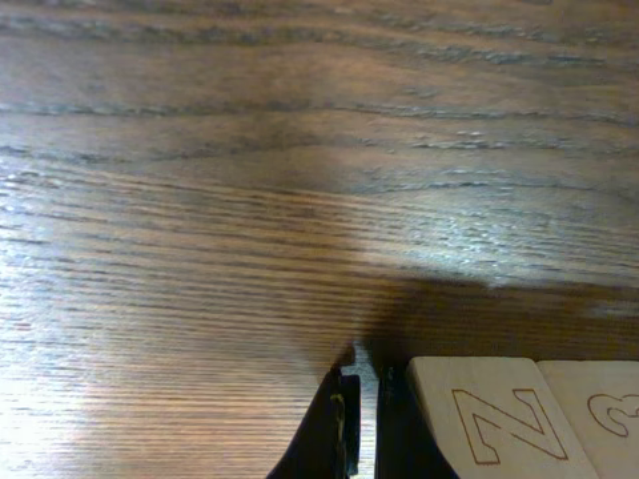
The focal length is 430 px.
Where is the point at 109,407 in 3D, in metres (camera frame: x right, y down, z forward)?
(-0.046, 0.037, 0.098)

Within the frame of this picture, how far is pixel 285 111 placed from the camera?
62 millimetres

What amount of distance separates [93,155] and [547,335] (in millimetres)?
93

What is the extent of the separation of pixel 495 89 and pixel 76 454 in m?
0.121

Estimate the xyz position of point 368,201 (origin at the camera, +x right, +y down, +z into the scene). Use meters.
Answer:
(0.008, -0.006, 0.071)

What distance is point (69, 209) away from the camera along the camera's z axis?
0.229 feet

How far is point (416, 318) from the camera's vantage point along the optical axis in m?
0.086

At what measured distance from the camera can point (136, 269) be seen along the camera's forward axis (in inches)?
3.02

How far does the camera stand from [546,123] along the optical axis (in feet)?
0.210

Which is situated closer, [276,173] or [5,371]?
[276,173]

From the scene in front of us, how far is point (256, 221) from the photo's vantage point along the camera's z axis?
7.2 centimetres

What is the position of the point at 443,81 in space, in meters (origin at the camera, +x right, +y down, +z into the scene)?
(0.018, -0.022, 0.060)

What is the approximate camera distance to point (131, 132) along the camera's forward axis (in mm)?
63

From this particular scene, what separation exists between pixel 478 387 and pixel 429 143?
5.3 cm

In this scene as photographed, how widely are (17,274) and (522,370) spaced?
0.326 feet

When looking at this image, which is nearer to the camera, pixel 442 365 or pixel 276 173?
pixel 276 173

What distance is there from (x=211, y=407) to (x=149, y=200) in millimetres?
53

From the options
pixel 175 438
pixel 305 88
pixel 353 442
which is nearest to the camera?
pixel 305 88

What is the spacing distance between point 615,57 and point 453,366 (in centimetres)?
6.4

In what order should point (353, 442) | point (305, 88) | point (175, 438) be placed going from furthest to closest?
1. point (175, 438)
2. point (353, 442)
3. point (305, 88)

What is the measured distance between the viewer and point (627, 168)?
0.069 m

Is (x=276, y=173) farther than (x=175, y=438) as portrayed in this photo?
No

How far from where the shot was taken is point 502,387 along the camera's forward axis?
8.7 cm
